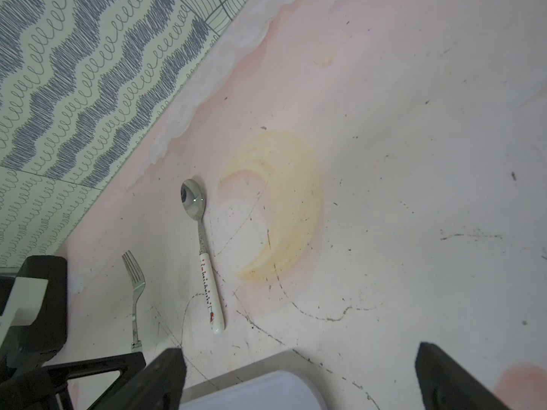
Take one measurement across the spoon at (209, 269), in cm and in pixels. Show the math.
Real size ≈ 17.3 cm
Endpoints: (188, 179), (223, 329)
Size in pixels = √((223 - 188)² + (329 - 179)²) = 154 px
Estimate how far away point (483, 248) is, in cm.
15.2
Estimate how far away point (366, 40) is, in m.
0.229
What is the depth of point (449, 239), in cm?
16.3
